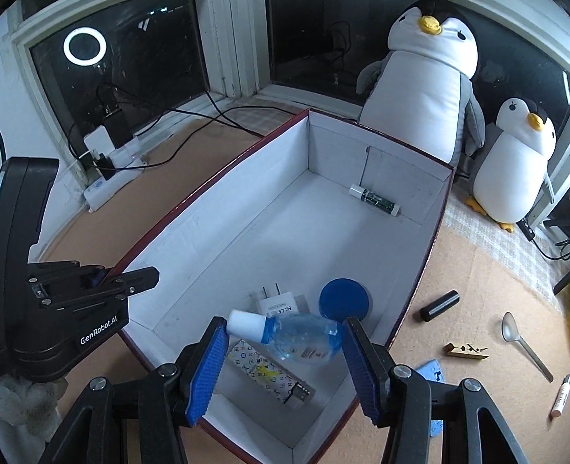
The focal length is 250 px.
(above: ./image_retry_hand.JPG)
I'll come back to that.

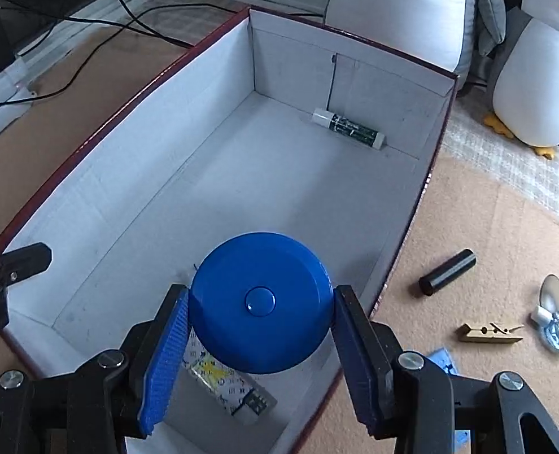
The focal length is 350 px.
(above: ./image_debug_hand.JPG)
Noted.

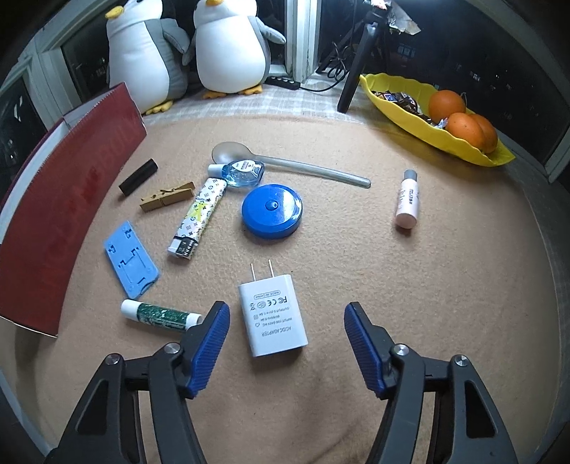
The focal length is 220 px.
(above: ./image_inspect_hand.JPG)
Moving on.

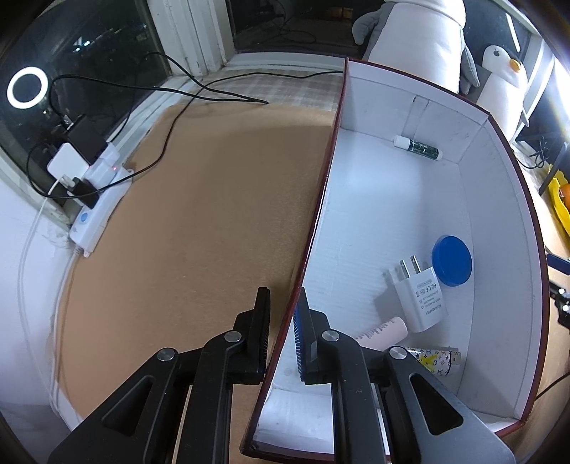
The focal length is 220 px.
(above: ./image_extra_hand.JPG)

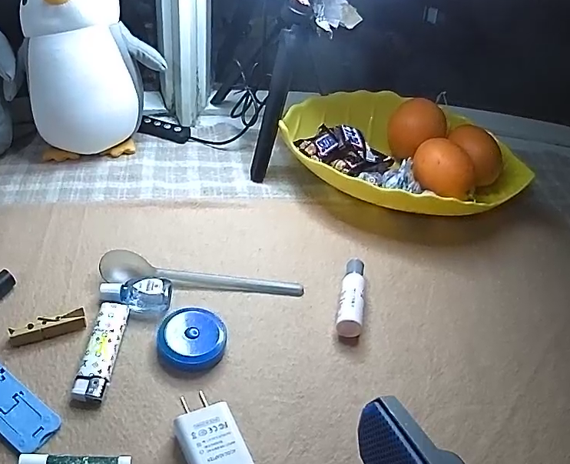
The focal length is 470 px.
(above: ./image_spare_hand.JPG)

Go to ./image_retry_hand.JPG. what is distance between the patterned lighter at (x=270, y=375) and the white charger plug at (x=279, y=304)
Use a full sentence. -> As the crow flies, the patterned lighter at (x=270, y=375) to the white charger plug at (x=279, y=304) is 66 mm.
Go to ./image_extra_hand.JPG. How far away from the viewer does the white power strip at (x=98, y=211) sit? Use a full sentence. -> From the lens, the white power strip at (x=98, y=211) is about 210 mm away.
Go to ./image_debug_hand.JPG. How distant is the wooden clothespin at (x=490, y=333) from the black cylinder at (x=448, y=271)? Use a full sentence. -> A straight line from the black cylinder at (x=448, y=271) to the wooden clothespin at (x=490, y=333) would be 63 mm long.
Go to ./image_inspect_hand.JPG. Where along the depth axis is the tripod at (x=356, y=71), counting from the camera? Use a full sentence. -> Seen from the camera, the tripod at (x=356, y=71) lies at a depth of 229 mm.
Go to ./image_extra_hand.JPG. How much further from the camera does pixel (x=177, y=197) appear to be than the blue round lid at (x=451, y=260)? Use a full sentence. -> Seen from the camera, pixel (x=177, y=197) lies further off than the blue round lid at (x=451, y=260) by about 67 mm.
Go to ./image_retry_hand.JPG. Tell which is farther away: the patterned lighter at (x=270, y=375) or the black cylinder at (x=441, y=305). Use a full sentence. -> Of the patterned lighter at (x=270, y=375) and the black cylinder at (x=441, y=305), the more distant from the viewpoint is the black cylinder.
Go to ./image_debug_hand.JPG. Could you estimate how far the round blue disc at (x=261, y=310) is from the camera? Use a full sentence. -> The round blue disc at (x=261, y=310) is at a depth of 109 mm.
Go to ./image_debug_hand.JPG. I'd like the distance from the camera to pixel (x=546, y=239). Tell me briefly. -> Pixel (x=546, y=239) is at a depth of 278 mm.
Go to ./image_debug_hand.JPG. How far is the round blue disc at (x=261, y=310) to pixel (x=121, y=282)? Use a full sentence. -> The round blue disc at (x=261, y=310) and pixel (x=121, y=282) sit about 183 mm from each other.
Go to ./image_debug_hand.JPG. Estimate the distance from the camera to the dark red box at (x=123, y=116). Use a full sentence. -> The distance between the camera and the dark red box at (x=123, y=116) comes out to 203 mm.
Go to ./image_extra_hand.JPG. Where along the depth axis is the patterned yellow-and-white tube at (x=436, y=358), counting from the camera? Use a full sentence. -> The patterned yellow-and-white tube at (x=436, y=358) sits 132 mm from the camera.
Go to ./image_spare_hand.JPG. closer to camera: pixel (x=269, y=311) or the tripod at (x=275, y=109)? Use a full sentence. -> Measured from the camera, the closer of pixel (x=269, y=311) and the tripod at (x=275, y=109) is pixel (x=269, y=311).
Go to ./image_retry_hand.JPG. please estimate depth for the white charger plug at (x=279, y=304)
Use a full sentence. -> By my estimate, the white charger plug at (x=279, y=304) is 221 mm from the camera.
